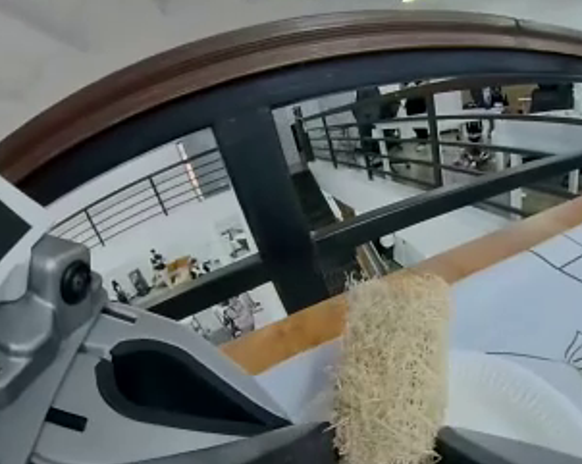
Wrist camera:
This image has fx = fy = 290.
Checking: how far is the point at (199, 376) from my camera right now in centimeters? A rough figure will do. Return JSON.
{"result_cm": 13}
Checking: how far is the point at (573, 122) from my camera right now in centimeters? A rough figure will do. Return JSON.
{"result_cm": 85}
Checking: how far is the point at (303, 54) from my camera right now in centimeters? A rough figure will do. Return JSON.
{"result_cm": 28}
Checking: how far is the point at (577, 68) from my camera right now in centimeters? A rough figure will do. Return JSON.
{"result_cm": 32}
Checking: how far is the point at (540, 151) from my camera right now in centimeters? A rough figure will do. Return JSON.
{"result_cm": 118}
